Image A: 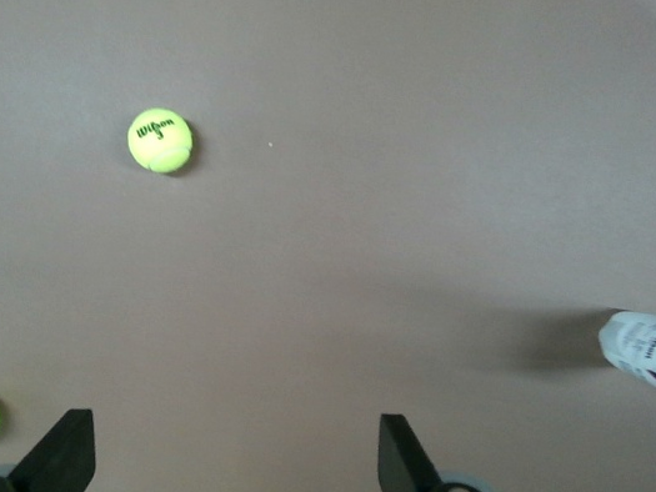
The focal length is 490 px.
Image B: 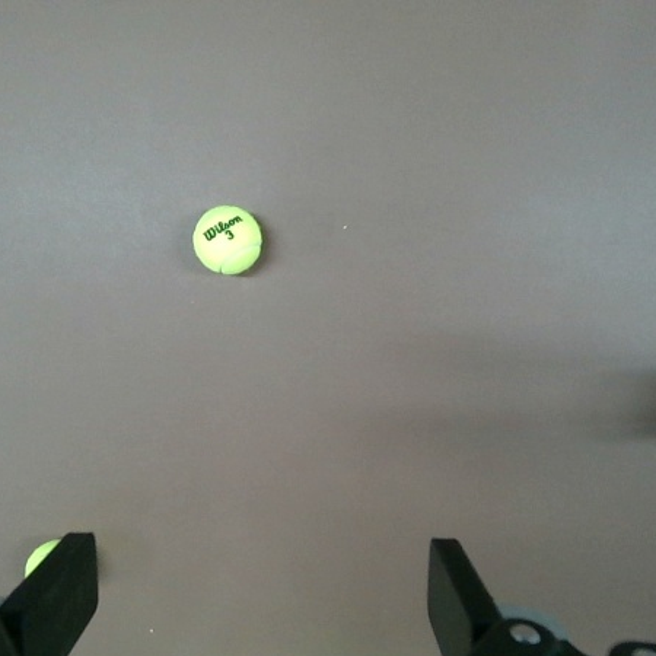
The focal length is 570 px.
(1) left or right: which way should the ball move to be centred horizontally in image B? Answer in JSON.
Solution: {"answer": "right"}
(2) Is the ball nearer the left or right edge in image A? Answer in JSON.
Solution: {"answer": "left"}
